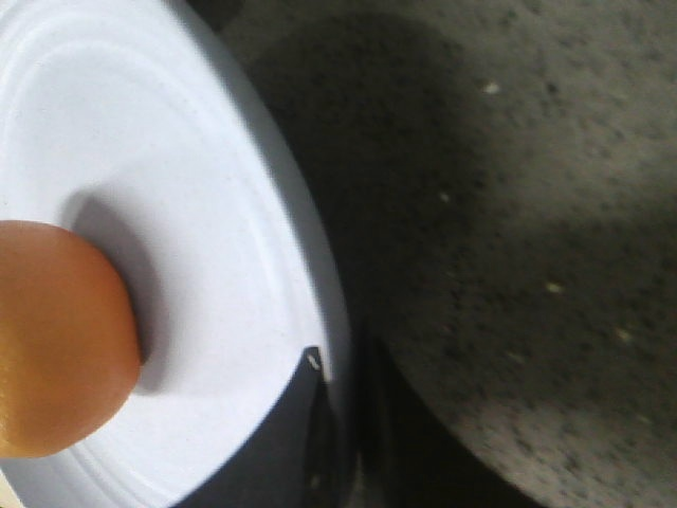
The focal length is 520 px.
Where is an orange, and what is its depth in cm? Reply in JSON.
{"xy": [69, 346], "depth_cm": 15.3}
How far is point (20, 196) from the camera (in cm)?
20.5
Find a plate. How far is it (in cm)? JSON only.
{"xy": [142, 145], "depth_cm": 15.8}
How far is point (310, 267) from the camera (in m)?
0.104
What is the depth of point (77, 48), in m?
0.159
